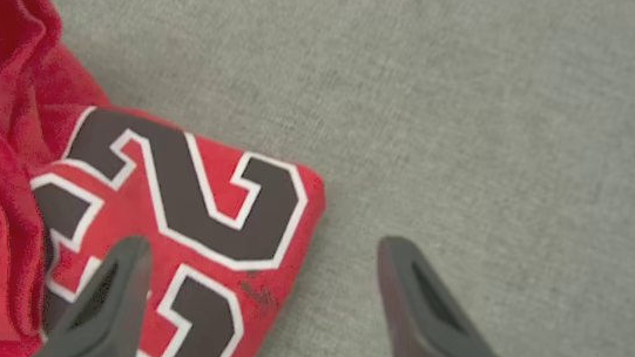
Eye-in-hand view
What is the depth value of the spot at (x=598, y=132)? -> Depth: 9.1 inches.
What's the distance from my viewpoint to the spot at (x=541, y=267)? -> Looks like 8.1 inches.
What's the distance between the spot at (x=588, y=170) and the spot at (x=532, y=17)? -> Best guess: 2.9 inches.
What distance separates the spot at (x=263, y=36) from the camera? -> The camera is 9.6 inches from the spot at (x=263, y=36).
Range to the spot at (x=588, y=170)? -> Roughly 8.8 inches from the viewpoint.
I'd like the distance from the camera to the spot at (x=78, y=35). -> It's about 9.6 inches away.
